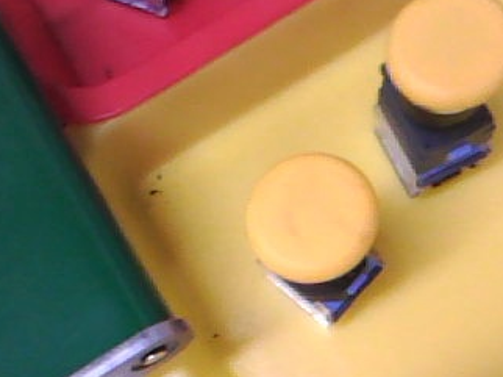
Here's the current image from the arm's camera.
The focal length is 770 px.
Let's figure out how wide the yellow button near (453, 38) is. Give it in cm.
3.8 cm, roughly.
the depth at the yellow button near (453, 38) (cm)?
The yellow button near (453, 38) sits about 22.2 cm away.
